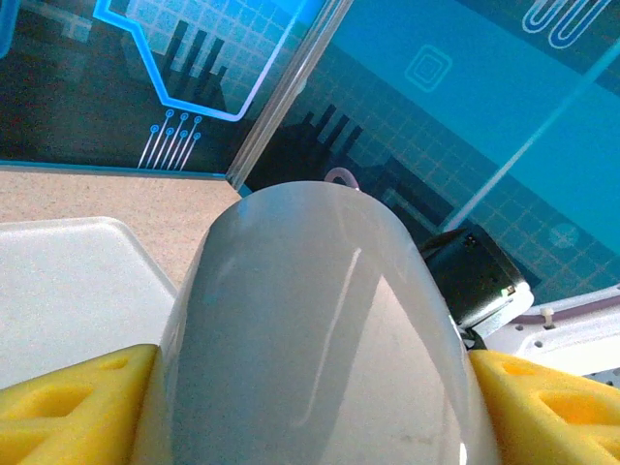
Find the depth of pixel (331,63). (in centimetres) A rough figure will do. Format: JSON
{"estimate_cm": 86}

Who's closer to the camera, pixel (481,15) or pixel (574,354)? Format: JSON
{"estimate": "pixel (574,354)"}

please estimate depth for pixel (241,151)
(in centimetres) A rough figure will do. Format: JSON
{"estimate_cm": 98}

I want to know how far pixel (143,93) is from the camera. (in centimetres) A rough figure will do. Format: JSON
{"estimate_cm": 68}

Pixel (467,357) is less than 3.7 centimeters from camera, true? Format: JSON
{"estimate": false}

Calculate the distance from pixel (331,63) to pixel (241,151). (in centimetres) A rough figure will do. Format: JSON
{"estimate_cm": 31}

